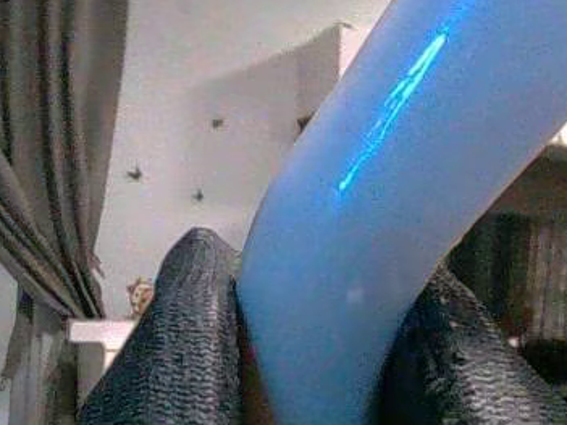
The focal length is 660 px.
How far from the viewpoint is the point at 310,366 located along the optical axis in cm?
7.4

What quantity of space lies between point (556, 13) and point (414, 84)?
0.051 ft

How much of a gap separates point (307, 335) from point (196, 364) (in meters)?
0.014

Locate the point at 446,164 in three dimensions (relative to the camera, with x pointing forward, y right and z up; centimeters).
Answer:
(7.1, 1.7, 0.5)

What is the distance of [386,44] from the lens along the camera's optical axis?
7.4 cm

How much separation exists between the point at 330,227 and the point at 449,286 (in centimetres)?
1.9

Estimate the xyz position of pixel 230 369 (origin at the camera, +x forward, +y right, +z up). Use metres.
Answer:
(0.069, -0.006, -0.017)

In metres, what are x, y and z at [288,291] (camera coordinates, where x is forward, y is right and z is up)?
(0.075, 0.000, -0.009)

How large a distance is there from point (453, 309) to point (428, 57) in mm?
28

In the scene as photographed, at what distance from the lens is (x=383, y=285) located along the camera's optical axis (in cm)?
7.3

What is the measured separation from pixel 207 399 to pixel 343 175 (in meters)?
0.028

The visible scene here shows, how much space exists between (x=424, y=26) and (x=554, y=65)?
0.014 m

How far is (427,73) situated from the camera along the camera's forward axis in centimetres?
7.0

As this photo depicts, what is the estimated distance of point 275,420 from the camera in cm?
7.8

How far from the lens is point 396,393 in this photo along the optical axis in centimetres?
7.2

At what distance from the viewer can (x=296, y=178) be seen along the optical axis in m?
0.077

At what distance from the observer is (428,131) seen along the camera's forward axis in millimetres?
71

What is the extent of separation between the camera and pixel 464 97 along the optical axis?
0.070 meters
